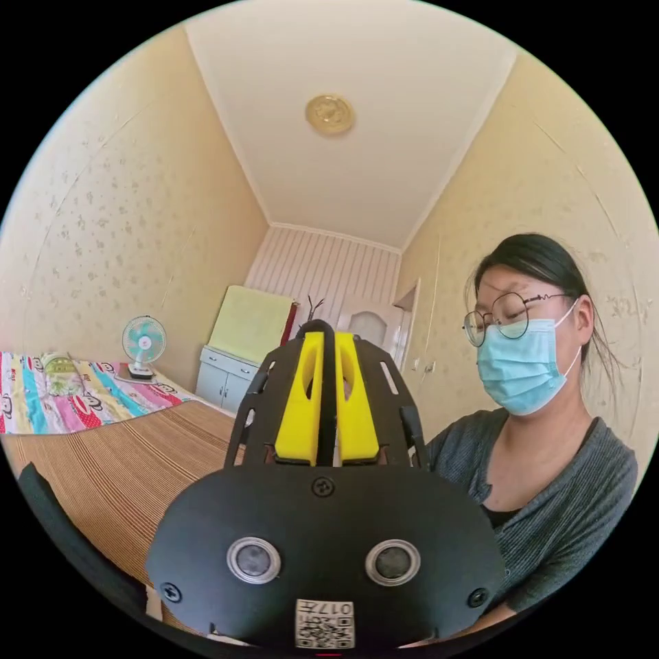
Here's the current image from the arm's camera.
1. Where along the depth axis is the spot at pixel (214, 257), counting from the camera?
1978 mm.
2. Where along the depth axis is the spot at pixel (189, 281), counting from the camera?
1703 mm.
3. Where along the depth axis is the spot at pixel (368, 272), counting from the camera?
2800 mm.
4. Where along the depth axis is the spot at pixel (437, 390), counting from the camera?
1099 mm.
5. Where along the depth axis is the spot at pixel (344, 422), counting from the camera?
70 mm.
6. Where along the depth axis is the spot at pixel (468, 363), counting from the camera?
884 mm.
